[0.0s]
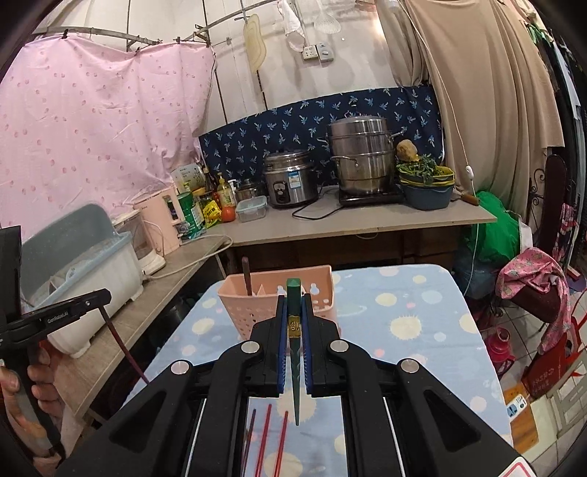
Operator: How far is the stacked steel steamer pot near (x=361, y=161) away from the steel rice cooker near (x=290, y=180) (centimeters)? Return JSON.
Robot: {"value_cm": 33.7}
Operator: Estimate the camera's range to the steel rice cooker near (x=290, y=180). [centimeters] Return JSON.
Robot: {"value_cm": 100.7}
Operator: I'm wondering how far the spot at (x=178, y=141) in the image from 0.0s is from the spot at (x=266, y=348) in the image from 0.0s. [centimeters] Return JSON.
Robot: {"value_cm": 135.7}
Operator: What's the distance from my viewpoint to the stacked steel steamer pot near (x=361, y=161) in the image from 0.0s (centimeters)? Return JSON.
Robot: {"value_cm": 83.0}
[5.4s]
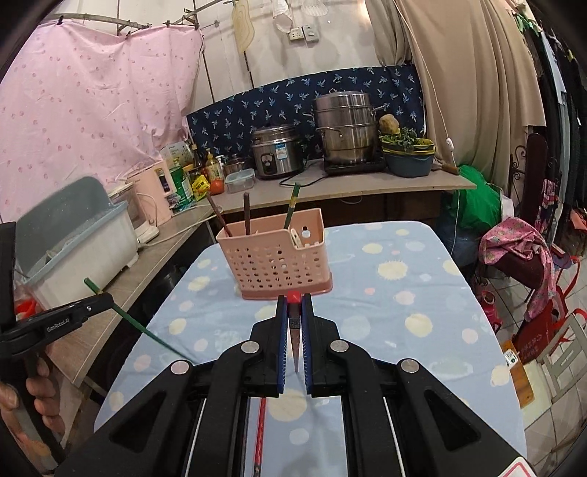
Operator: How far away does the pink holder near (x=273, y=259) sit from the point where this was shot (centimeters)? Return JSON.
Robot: {"value_cm": 38.9}
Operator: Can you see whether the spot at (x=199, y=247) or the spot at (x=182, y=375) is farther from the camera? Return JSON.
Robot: {"value": "spot at (x=199, y=247)"}
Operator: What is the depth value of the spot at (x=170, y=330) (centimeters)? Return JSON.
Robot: {"value_cm": 40.6}
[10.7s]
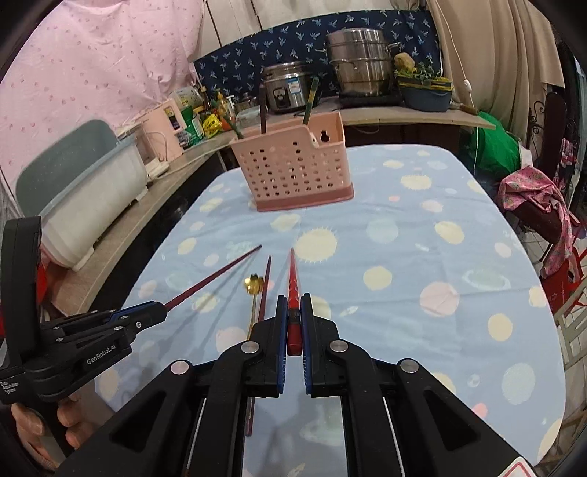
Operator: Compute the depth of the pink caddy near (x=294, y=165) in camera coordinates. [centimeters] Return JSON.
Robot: {"value_cm": 35.3}
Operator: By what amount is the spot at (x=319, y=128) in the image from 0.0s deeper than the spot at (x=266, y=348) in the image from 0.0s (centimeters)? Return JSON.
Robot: {"value_cm": 104.2}
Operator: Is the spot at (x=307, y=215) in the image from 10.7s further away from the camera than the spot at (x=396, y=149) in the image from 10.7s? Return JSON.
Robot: {"value": false}
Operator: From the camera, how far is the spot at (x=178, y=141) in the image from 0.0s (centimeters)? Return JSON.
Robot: {"value_cm": 108.0}
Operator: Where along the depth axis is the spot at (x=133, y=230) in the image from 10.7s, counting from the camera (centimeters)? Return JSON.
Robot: {"value_cm": 40.8}
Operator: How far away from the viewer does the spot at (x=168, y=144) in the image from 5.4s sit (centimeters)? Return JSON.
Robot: {"value_cm": 113.2}
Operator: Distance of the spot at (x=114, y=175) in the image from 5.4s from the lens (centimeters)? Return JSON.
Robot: {"value_cm": 71.6}
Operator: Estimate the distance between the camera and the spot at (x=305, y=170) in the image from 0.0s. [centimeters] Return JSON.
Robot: {"value_cm": 101.9}
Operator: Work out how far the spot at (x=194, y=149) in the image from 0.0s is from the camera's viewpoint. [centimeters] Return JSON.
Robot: {"value_cm": 125.2}
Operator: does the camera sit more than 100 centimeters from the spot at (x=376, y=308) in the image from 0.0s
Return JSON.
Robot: {"value": false}
